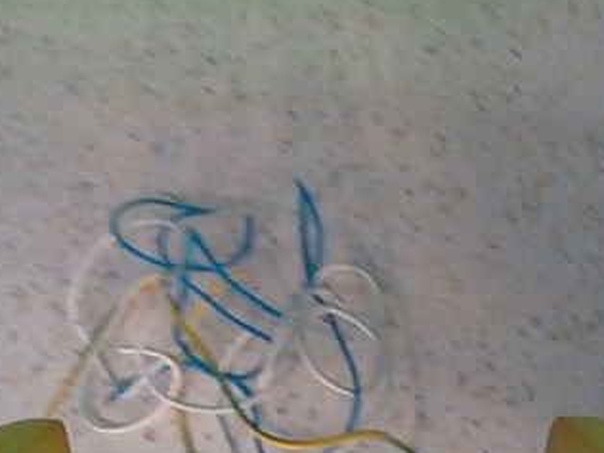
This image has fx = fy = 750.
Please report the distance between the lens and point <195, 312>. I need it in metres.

0.252 m

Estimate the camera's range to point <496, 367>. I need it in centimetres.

21.6 cm

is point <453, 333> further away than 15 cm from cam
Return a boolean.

True

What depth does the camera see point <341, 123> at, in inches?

10.0 in

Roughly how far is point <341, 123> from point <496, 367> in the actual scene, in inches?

3.7 in

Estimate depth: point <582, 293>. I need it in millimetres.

214 mm

